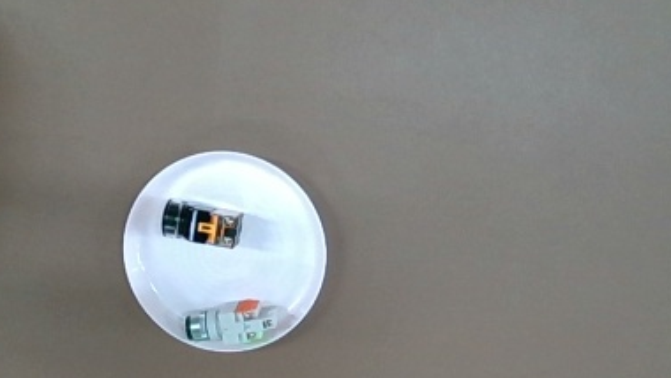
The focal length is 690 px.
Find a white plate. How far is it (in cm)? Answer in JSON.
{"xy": [276, 265], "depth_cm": 63.1}
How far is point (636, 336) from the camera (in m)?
0.632
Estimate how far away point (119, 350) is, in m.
0.661
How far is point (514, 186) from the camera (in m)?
0.611
